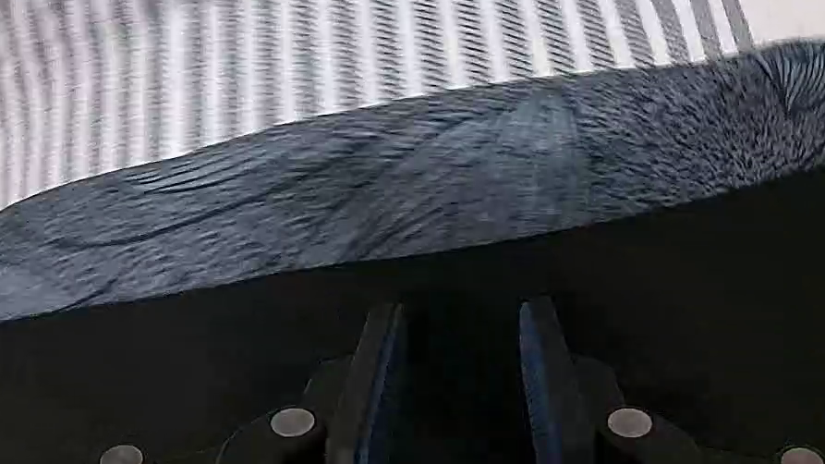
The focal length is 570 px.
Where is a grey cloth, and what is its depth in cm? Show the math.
Pixel: (516, 159)
Endpoints: (377, 108), (401, 255)
Size in pixels = √((401 − 377)² + (255 − 108)²) = 149 px
Physical size ≈ 4.0 cm
Distance = focal length × physical size ÷ size in pixels = 570 × 4.0 ÷ 149 = 15.3 cm
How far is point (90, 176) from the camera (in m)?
0.172
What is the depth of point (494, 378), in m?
0.139
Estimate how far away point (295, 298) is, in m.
0.143
